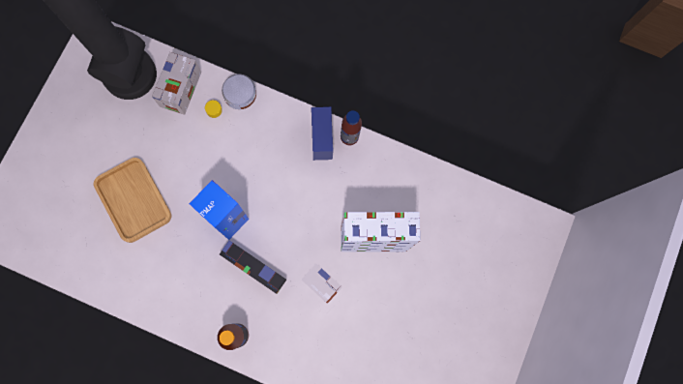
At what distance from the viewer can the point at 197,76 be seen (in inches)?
59.92

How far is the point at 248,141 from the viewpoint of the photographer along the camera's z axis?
1.507 metres

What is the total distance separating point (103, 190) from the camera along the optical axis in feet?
4.805

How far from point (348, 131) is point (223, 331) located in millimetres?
536

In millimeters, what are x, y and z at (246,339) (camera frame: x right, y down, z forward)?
(-220, 338, 1360)

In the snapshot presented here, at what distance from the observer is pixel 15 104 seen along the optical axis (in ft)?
7.270

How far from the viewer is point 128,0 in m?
2.320

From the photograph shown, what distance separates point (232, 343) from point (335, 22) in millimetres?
1465

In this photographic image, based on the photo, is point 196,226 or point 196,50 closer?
point 196,226

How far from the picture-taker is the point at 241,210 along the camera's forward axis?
1334 mm

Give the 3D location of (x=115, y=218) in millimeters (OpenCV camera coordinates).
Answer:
(-555, 64, 1451)

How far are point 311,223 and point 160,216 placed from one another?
37.4 cm

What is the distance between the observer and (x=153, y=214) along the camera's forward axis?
145.7 centimetres

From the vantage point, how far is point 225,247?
4.643 feet

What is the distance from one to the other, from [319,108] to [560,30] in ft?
4.455

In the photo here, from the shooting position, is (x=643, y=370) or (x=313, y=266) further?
(x=643, y=370)
